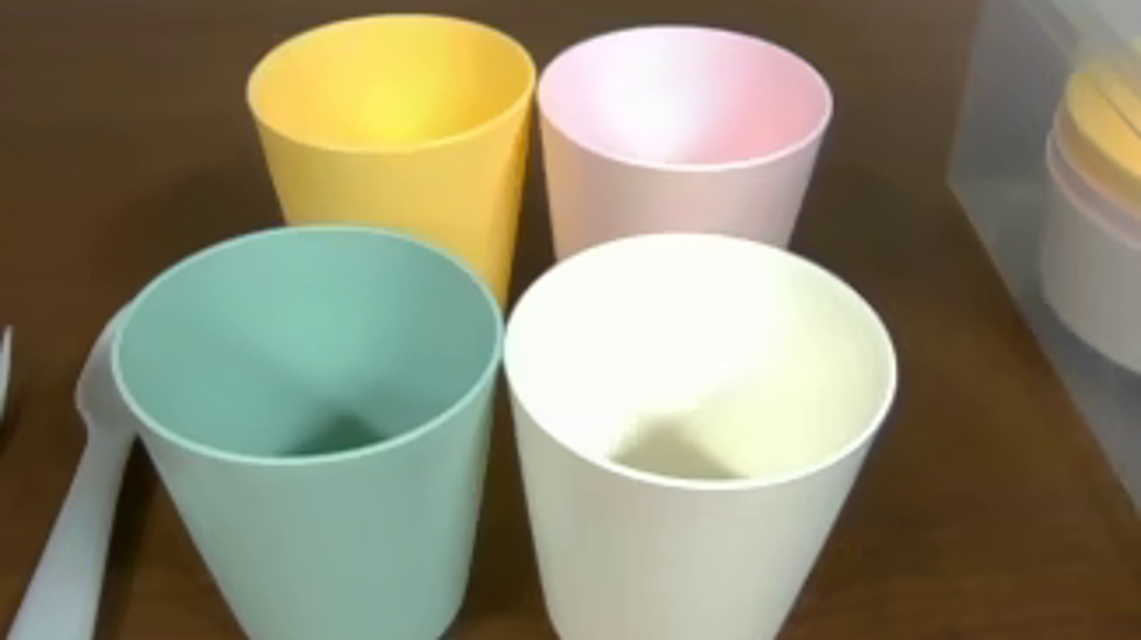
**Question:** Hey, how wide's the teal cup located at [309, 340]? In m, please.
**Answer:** 0.071 meters

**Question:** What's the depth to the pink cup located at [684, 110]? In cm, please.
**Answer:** 33.2 centimeters

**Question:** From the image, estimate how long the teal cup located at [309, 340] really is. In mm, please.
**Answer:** 99 millimeters

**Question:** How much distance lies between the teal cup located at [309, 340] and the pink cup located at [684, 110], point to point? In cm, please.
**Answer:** 13.7 centimeters

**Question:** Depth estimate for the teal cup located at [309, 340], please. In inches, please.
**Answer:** 10.6 inches

